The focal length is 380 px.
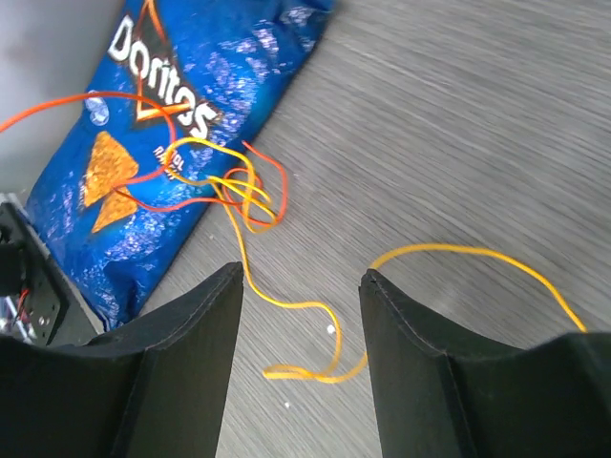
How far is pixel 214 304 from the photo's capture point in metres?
0.103

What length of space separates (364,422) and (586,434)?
0.639 ft

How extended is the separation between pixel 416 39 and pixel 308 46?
0.062m

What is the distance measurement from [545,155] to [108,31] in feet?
1.176

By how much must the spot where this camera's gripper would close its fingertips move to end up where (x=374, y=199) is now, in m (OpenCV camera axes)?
(0.040, -0.034, 0.055)

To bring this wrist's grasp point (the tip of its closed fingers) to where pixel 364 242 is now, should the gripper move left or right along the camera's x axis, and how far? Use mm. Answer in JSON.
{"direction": "right", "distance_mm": 35}

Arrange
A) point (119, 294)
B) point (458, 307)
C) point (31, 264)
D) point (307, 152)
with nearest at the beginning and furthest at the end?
point (458, 307) → point (307, 152) → point (119, 294) → point (31, 264)

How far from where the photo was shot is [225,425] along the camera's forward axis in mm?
266

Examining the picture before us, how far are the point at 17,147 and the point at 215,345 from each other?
351 millimetres

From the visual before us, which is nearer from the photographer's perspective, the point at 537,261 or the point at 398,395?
the point at 398,395

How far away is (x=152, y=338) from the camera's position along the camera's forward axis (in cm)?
7.5

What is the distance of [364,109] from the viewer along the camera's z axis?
0.682ft

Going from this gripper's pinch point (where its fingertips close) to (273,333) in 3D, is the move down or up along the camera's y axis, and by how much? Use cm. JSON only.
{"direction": "down", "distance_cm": 5.0}

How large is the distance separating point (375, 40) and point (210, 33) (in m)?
0.103

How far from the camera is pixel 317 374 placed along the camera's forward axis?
0.224 metres

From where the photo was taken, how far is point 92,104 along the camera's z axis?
0.317 metres

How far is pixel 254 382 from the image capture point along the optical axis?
0.826ft

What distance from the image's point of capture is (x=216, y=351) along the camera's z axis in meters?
0.105

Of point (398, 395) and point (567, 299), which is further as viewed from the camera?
point (567, 299)

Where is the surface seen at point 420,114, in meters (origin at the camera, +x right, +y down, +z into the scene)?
(0.058, -0.058, 0.191)

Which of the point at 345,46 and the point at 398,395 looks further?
the point at 345,46

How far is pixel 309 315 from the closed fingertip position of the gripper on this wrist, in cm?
8.6

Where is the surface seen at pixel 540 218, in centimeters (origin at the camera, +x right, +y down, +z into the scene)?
(10.2, -0.4, 16.1)

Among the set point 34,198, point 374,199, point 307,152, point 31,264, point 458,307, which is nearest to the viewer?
point 458,307

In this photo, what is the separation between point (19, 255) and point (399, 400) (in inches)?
19.13

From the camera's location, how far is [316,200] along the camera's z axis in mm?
225

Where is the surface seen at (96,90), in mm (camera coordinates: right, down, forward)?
(-175, -115, 308)
